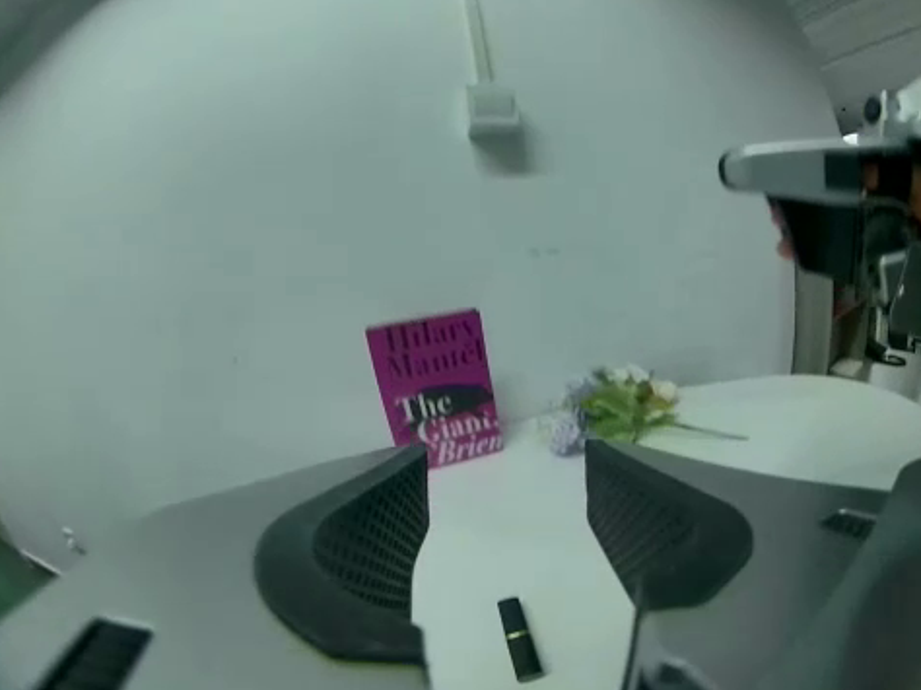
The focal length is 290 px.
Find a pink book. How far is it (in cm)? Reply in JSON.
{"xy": [434, 383], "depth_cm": 40.3}
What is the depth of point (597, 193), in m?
0.534
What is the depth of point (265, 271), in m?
0.403
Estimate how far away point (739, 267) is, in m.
0.655
